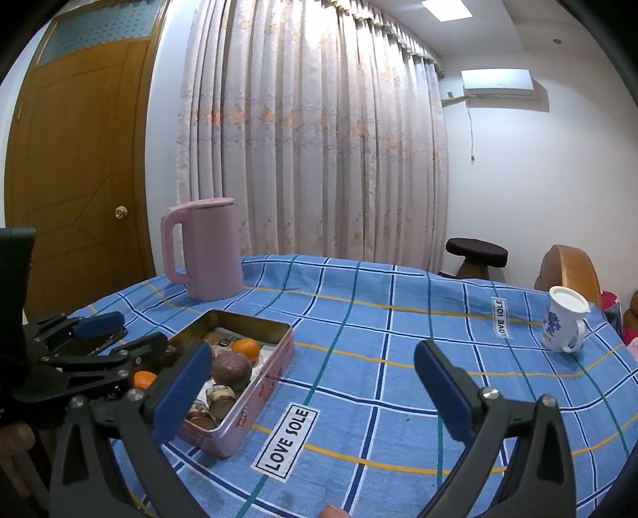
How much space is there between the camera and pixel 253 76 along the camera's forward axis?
0.954 m

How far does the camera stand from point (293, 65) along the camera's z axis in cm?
102.0

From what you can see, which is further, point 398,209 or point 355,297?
point 398,209

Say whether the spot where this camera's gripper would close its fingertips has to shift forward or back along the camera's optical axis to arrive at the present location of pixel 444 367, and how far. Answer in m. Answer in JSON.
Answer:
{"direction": "back", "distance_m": 0.046}

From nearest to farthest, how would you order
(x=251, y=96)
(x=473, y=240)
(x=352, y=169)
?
(x=251, y=96) < (x=352, y=169) < (x=473, y=240)

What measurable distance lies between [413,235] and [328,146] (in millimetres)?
1195

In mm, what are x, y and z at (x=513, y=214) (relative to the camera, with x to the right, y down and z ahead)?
(2036, -589, 1778)

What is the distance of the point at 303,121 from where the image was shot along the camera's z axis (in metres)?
1.217

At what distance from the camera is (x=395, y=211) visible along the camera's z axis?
181.8 cm

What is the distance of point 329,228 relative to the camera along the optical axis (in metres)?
1.507

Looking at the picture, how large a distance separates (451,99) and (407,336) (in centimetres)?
284.9

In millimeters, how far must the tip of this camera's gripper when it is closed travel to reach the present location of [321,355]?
225

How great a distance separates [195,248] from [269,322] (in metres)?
0.256

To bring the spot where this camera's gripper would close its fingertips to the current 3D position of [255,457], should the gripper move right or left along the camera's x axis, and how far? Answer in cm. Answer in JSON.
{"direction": "left", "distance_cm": 5.5}

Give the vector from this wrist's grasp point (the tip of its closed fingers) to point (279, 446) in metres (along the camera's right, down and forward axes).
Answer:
(-0.033, 0.135, 0.066)

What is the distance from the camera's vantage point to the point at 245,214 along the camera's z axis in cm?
114.2

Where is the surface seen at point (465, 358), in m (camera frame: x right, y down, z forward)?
(0.233, 0.129, 0.300)

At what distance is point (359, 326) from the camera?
16.20 inches

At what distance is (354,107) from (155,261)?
1465 millimetres

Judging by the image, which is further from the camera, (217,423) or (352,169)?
(352,169)

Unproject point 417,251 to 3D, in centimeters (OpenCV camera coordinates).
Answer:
(99.4, -20.1, 214.3)

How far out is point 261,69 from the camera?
94.9 centimetres

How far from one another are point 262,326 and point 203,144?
94.5cm

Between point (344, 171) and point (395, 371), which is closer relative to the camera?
point (395, 371)

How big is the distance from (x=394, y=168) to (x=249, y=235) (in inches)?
49.08

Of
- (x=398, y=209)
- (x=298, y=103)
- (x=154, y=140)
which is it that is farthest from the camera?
(x=398, y=209)

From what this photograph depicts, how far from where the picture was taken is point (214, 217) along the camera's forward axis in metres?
0.467
